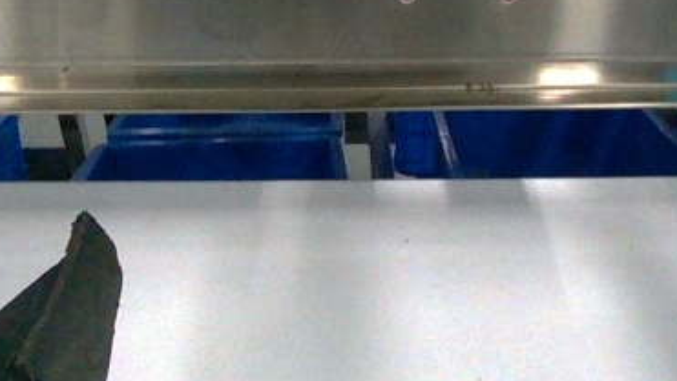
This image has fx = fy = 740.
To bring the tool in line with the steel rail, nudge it left.
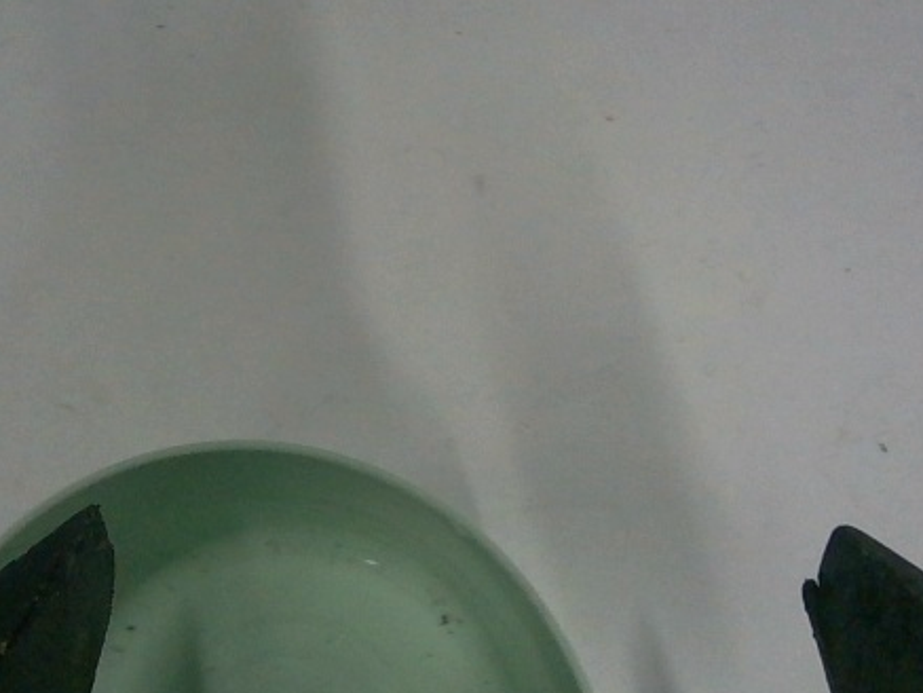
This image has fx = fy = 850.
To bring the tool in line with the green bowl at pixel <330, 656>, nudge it left.
